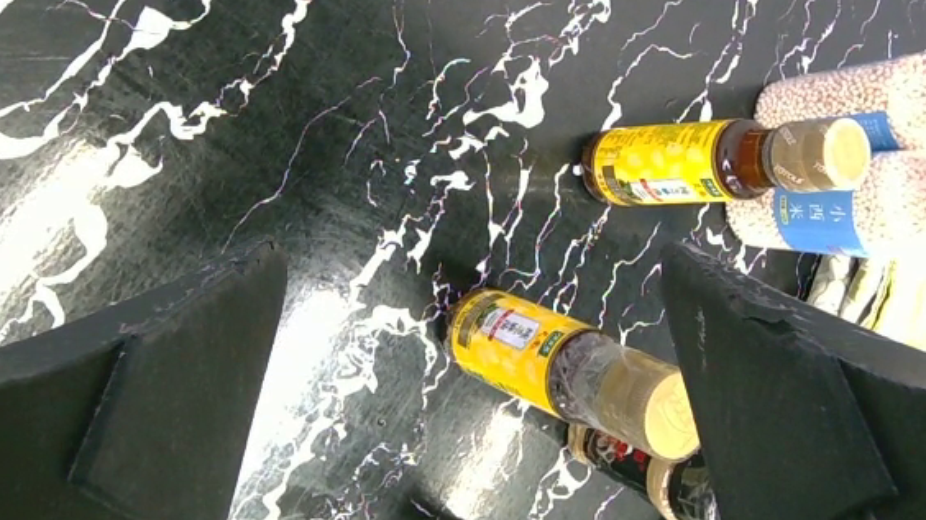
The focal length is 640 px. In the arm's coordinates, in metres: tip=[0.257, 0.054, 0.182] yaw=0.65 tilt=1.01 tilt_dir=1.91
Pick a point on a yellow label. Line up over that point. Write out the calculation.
Yellow label: at (655, 164)
Going straight down, the gripper lands at: (320, 233)
Gap right in the picture ≈ 0.147 m
Gap up in the picture ≈ 0.034 m
Picture right, in the arm's axes = (cos(yaw), sin(yaw)) = (cos(0.65), sin(0.65)) = (0.796, 0.605)
Picture up, in the arm's axes = (-sin(yaw), cos(yaw)) = (-0.605, 0.796)
Move = gap right × picture right + gap up × picture up = 0.147 × (0.796, 0.605) + 0.034 × (-0.605, 0.796) = (0.096, 0.116) m
New position = tip + move = (0.257, 0.054) + (0.096, 0.116) = (0.353, 0.170) m
Length of the move = √(0.096² + 0.116²) = 0.151 m
Lined up to begin with (within 0.02 m)? 0.151 ≥ 0.02, so no
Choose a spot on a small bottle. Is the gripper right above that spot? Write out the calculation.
Small bottle: at (696, 161)
Going straight down, the gripper lands at: (320, 233)
Gap right in the picture ≈ 0.147 m
Gap up in the picture ≈ 0.035 m
Picture right, in the arm's axes = (cos(yaw), sin(yaw)) = (cos(0.65), sin(0.65)) = (0.796, 0.605)
Picture up, in the arm's axes = (-sin(yaw), cos(yaw)) = (-0.605, 0.796)
Move = gap right × picture right + gap up × picture up = 0.147 × (0.796, 0.605) + 0.035 × (-0.605, 0.796) = (0.096, 0.117) m
New position = tip + move = (0.257, 0.054) + (0.096, 0.117) = (0.353, 0.171) m
Length of the move = √(0.096² + 0.117²) = 0.151 m
Lined up (within 0.02 m)? 0.151 ≥ 0.02, so no
